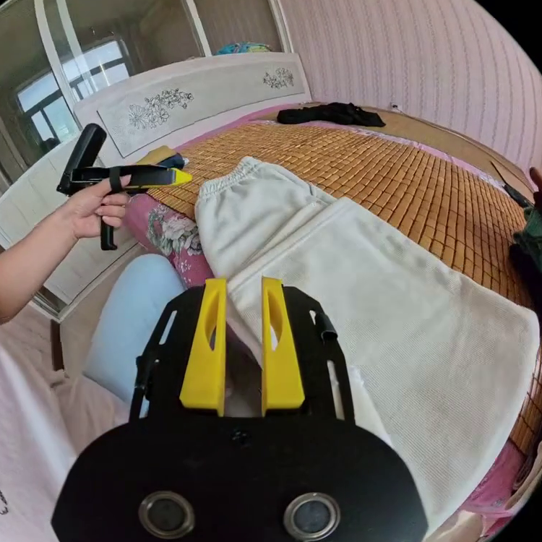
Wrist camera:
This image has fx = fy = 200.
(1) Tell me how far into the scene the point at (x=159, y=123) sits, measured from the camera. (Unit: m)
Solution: 0.917 m.
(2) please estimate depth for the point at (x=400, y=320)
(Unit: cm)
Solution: 23.1 cm.
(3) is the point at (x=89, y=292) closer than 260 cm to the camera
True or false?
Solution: True.
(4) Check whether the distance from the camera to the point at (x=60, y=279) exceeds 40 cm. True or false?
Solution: True.
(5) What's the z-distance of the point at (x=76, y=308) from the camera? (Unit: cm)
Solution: 106.7 cm.
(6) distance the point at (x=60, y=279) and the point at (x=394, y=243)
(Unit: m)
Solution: 1.796 m.
